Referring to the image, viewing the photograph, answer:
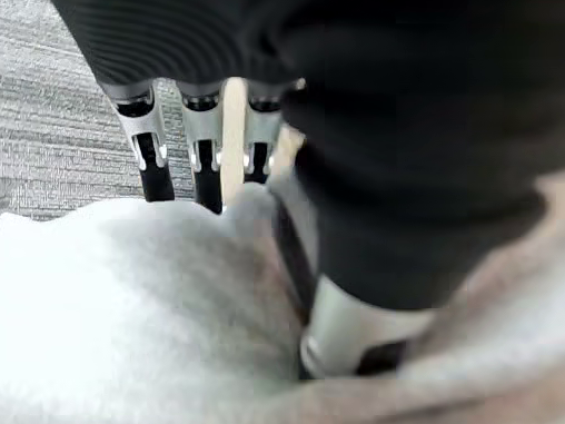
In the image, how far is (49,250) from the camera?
118 mm

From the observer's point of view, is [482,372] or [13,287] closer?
[482,372]

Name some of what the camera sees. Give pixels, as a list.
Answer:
- cushion (121, 342)

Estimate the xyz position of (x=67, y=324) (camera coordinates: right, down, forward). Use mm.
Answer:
(-59, 31, 89)

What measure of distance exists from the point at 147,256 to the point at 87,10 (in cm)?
5.7

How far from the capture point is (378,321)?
6.6 cm

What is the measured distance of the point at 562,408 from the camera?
0.211 ft

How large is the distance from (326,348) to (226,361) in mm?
24

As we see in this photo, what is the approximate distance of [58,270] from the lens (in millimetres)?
103

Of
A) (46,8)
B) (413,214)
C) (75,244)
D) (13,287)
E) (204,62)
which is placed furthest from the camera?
(46,8)

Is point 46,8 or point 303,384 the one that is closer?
point 303,384

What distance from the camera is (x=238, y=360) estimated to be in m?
0.078

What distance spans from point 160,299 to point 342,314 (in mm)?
48

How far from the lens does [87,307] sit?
0.289 ft

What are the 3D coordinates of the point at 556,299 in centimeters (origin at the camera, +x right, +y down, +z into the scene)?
(5.1, 1.7, 6.7)

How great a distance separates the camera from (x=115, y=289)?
3.45 inches

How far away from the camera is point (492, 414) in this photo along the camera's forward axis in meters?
0.064

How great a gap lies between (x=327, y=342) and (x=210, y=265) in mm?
40
